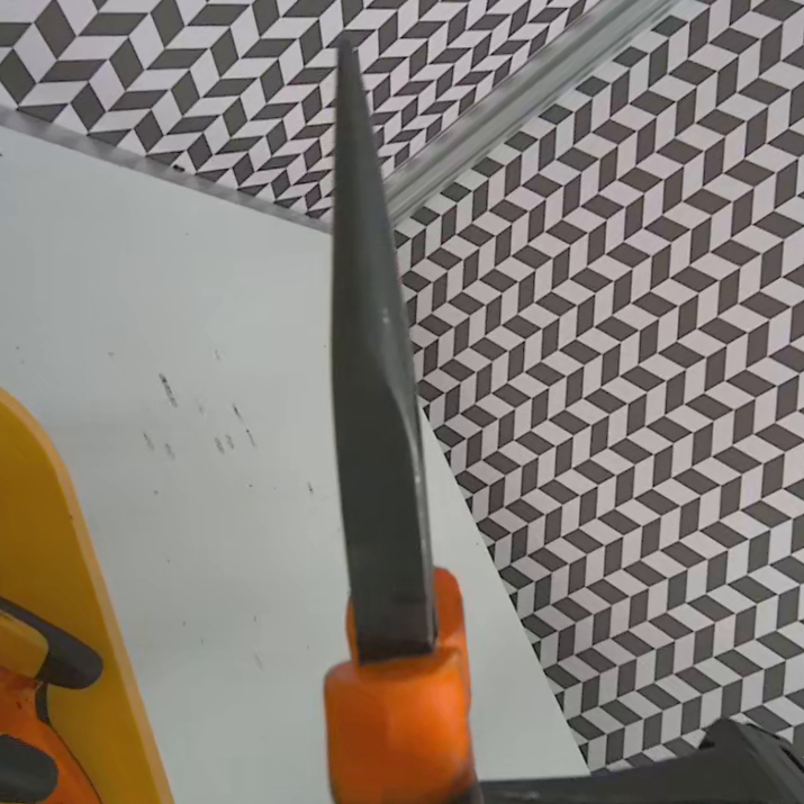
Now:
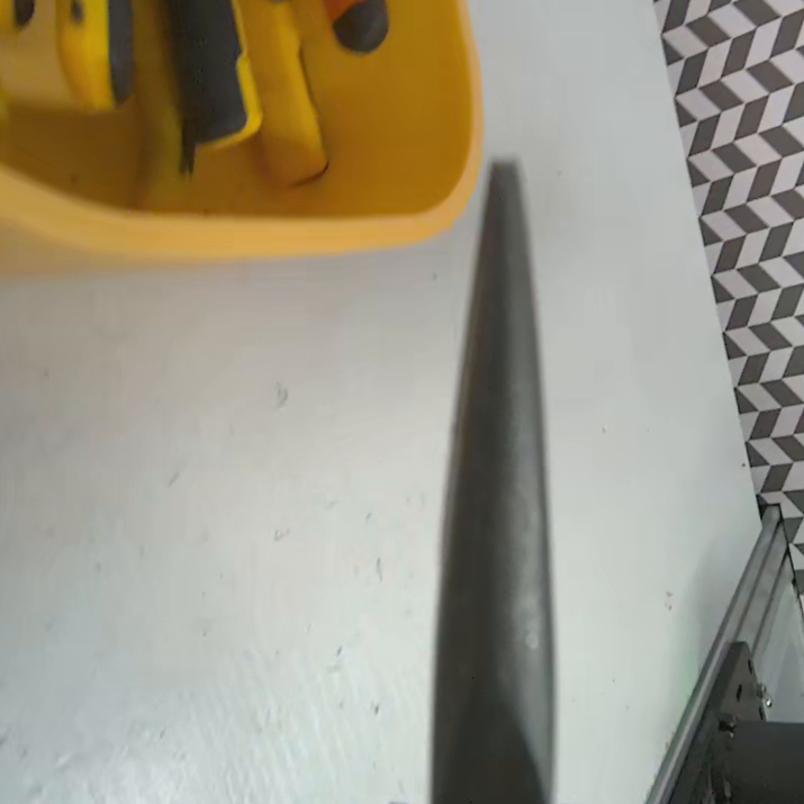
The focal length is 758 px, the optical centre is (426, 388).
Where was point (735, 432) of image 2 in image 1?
out of view
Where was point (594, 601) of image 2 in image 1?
out of view
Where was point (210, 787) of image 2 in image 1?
out of view
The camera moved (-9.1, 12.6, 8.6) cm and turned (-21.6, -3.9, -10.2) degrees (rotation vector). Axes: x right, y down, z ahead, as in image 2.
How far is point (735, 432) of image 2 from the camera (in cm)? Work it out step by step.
In image 1: out of view, so can't triangulate
Depth by eye ≈ 67.3 cm
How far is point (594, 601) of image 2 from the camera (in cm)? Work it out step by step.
In image 1: out of view, so can't triangulate
Depth by eye ≈ 39.2 cm
